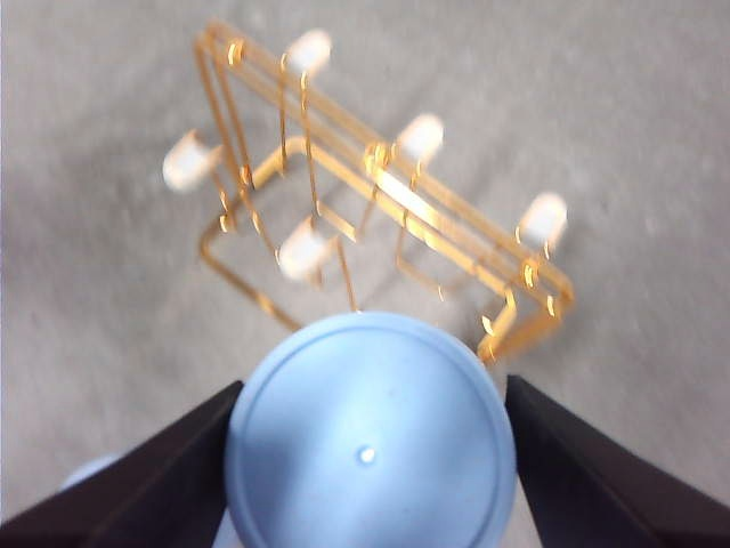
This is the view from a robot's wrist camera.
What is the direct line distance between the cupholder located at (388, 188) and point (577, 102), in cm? around 31 cm
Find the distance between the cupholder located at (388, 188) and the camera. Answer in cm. around 24 cm
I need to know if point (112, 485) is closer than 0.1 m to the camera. yep
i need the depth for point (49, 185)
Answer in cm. around 41 cm
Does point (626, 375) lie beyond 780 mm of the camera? nope
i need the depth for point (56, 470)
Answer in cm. around 35 cm
